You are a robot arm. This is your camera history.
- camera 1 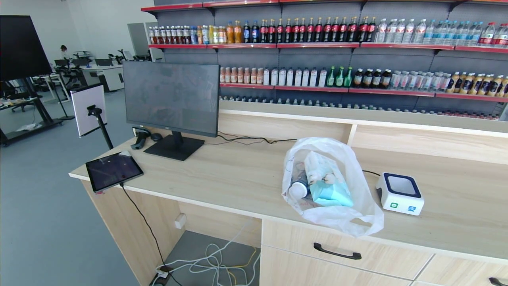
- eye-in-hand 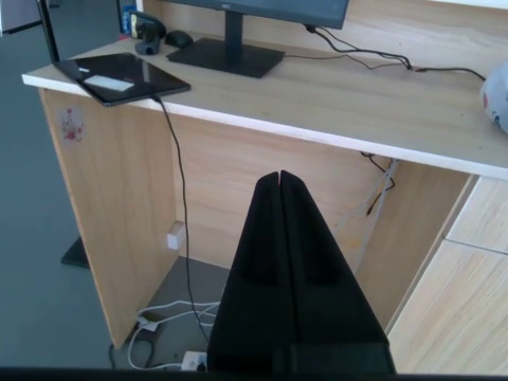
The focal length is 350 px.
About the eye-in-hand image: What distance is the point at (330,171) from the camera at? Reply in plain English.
I'd say 1124 mm.
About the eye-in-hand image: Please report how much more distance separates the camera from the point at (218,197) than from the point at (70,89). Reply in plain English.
About 677 mm further away.
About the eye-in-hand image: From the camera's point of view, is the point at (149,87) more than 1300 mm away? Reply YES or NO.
NO
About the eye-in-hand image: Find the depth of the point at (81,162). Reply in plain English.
I'd say 822 mm.
